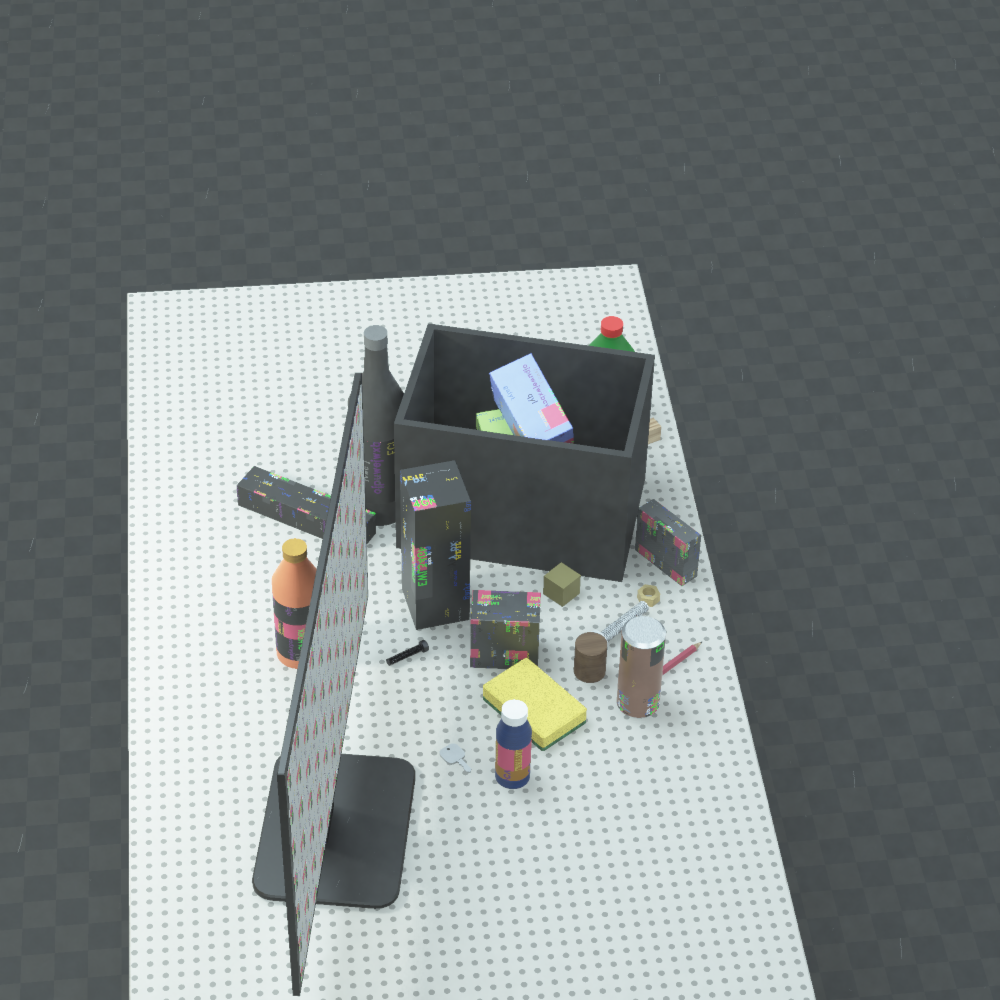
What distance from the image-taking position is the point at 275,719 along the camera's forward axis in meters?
2.998

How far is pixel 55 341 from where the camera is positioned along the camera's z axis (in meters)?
4.530

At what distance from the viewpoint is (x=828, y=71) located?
17.089 feet

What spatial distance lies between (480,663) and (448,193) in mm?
1994

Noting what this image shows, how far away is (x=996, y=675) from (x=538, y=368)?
123.2 centimetres

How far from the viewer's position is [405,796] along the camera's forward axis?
290.2 cm

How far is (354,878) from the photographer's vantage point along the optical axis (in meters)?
2.814

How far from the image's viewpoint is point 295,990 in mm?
2595

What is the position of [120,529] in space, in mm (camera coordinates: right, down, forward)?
(-646, 50, 4177)

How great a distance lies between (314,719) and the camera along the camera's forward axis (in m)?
2.552

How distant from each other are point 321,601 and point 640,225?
240.6 cm

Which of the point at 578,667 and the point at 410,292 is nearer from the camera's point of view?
the point at 578,667

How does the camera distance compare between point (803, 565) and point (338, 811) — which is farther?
point (803, 565)

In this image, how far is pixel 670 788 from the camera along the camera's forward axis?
293.0cm

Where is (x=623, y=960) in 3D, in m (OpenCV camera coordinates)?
(0.138, 0.516, 2.750)

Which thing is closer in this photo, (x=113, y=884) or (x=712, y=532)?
(x=113, y=884)

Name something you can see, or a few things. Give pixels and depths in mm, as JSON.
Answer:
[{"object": "monitor", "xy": [317, 781], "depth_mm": 2618}, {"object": "key", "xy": [454, 756], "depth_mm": 2956}]

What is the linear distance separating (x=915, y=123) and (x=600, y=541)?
2.237 meters
